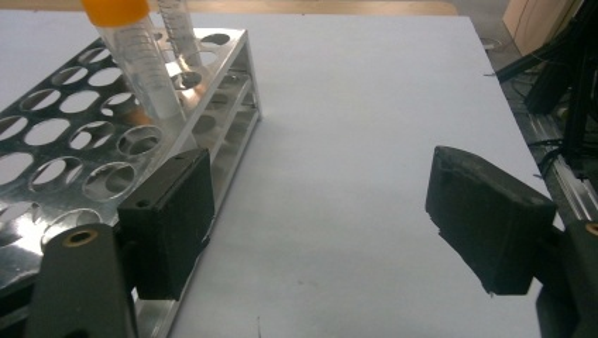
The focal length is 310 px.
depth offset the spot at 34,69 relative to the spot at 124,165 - 0.210 m
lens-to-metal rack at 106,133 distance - 0.138 m
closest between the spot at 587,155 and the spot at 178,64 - The spot at 178,64
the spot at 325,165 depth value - 0.217 m
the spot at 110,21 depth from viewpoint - 0.106 m
